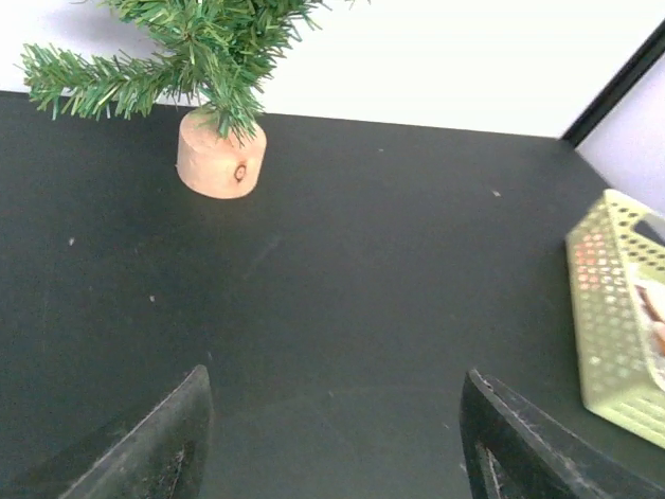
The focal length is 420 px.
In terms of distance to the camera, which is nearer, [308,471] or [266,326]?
[308,471]

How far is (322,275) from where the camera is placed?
0.389 m

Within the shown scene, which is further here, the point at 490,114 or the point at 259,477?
the point at 490,114

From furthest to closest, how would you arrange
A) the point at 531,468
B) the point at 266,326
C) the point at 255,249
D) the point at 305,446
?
the point at 255,249, the point at 266,326, the point at 305,446, the point at 531,468

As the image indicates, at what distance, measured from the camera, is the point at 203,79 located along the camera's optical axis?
24.6cm

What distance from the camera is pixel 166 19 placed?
0.740 ft

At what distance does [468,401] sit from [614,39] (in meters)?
0.829

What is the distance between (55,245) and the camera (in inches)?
12.72

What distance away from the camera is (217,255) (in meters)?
0.365

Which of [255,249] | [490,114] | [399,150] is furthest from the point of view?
[490,114]

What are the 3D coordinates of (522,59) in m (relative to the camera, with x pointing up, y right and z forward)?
(0.298, 0.299, 0.646)

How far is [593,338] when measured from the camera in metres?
0.421

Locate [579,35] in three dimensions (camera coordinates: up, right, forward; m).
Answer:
(0.337, 0.390, 0.647)

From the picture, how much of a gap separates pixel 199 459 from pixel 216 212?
332 mm

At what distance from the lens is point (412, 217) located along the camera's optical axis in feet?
1.604

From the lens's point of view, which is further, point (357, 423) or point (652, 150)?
point (652, 150)

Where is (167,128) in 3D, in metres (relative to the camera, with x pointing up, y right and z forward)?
(0.133, -0.181, 0.455)

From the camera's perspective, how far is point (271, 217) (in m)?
0.416

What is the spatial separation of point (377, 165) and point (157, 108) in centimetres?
27.1

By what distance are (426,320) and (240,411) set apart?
0.192 meters

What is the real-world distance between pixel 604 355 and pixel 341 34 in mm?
461

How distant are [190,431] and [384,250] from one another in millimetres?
369

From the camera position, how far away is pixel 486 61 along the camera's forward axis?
625 mm
